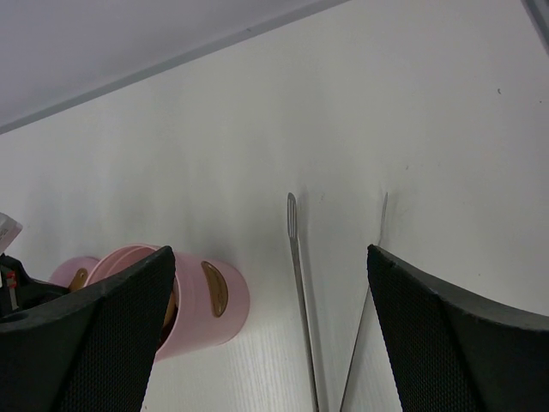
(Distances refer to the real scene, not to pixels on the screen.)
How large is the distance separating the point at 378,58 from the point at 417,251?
0.848 ft

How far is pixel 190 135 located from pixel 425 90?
328 mm

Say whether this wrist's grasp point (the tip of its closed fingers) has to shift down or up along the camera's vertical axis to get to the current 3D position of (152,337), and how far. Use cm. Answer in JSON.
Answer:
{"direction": "down", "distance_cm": 2.7}

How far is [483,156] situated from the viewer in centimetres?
37.5

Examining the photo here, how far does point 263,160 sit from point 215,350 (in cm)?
25.1

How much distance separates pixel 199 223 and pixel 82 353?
0.387 m

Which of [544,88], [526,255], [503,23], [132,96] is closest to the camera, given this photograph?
[526,255]

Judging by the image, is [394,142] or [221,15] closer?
[394,142]

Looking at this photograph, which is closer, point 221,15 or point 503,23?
point 503,23

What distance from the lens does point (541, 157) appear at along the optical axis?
1.174 feet

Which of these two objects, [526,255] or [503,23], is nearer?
[526,255]

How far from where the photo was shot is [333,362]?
36.7 cm

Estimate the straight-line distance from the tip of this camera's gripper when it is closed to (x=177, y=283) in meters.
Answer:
0.153

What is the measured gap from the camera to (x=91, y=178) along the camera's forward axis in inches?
21.29

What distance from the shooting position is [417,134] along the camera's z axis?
1.324ft

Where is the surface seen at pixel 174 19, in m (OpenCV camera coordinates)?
(-0.147, -0.279, 0.495)

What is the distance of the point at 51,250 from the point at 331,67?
0.511 metres

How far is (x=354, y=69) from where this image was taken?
45.0 cm

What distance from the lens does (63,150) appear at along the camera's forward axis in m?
0.576

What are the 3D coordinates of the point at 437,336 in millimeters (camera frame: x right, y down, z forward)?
(42, 33, 85)

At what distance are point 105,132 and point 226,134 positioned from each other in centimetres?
22.8

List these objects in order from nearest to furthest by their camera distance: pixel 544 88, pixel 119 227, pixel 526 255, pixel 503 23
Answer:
1. pixel 526 255
2. pixel 544 88
3. pixel 503 23
4. pixel 119 227

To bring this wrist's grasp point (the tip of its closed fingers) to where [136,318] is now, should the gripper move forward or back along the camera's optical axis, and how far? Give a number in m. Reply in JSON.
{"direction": "back", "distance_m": 0.041}

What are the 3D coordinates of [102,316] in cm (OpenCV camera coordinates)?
(-4.4, 2.9, 8.7)

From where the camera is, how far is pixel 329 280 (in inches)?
15.34

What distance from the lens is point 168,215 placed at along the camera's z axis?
47.8 cm

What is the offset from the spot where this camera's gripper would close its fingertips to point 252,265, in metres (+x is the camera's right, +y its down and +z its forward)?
(-0.024, 0.053, 0.273)
